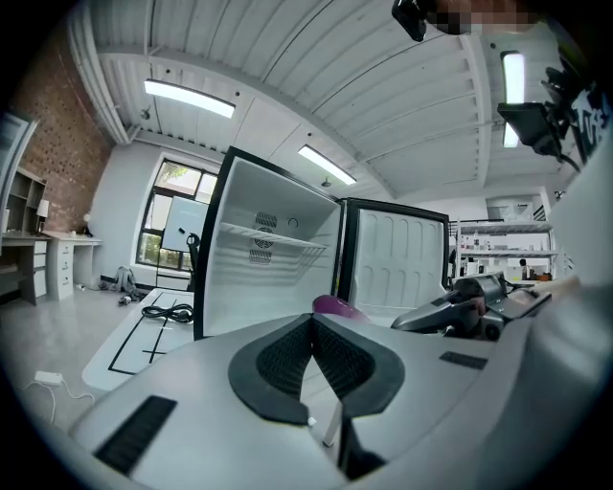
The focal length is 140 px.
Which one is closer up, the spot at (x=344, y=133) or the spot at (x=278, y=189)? The spot at (x=278, y=189)
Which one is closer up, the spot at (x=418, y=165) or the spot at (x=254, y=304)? The spot at (x=254, y=304)
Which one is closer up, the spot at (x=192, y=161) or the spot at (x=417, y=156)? The spot at (x=417, y=156)
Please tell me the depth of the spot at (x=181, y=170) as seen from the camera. 2.35 m
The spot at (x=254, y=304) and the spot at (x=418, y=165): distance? 3.15 m
